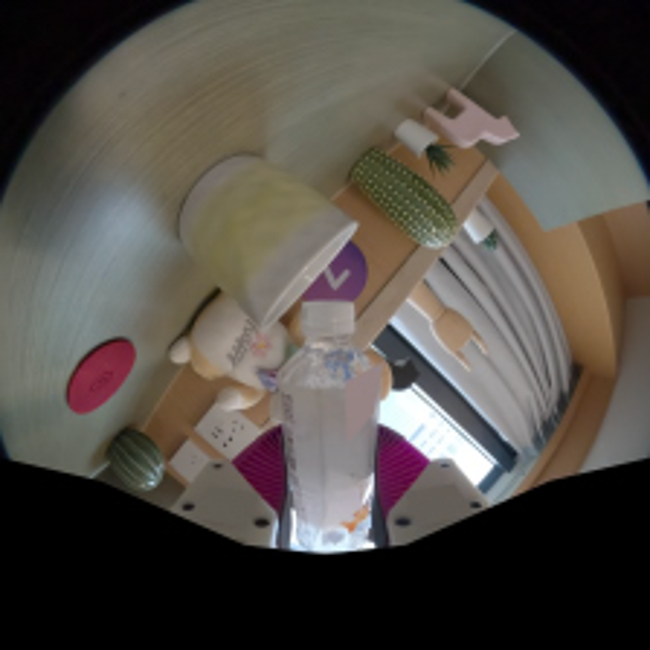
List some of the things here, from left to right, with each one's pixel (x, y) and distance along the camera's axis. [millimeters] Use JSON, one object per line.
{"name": "white plush toy", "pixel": [221, 340], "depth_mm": 262}
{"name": "white power strip", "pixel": [224, 430], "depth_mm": 366}
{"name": "pale yellow lamp shade", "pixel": [256, 230], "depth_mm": 116}
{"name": "purple round coaster", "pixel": [343, 280], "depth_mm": 387}
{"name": "green corn cob", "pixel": [396, 190], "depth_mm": 314}
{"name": "wooden hand model", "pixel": [454, 332], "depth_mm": 507}

